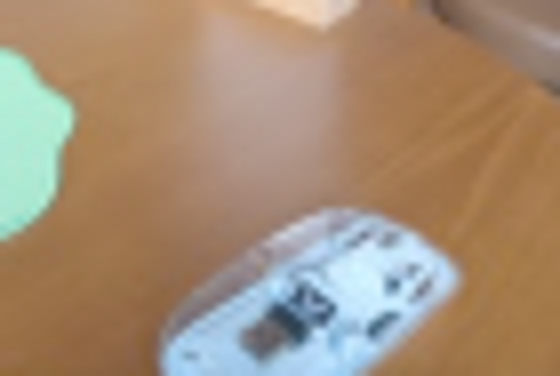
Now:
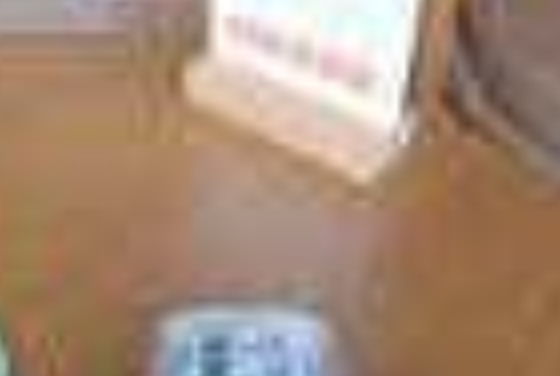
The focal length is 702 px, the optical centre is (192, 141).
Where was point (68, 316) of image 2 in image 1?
[115, 89]
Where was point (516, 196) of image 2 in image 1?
[433, 39]
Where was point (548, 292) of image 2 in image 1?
[452, 88]
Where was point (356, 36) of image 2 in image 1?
out of view
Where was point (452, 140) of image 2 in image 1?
[388, 8]
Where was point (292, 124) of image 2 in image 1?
out of view
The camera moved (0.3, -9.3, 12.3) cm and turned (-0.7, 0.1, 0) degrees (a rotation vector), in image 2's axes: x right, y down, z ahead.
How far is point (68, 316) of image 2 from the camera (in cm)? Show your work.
In image 1: (115, 89)
Lens distortion: small
Corrected for the turn = (115, 89) rotated by (0.7, -0.1, 0) degrees = (114, 80)
Parallax in y = 80 − 316 = -236 px
Pixels from centre = 80 − 141 = -61 px
Depth = (focal length × move down − pixels from centre × move ahead) / parallax = (702 × (-9.3) − (-61) × 12.3) / (-236) = (-6528.6 − (-750.3)) / (-236) = -5778.3 / (-236) = 24.5 cm
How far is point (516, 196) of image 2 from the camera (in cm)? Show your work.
In image 1: (433, 39)
Lens distortion: too large to triangulate
Estimated depth ≈ 29.4 cm
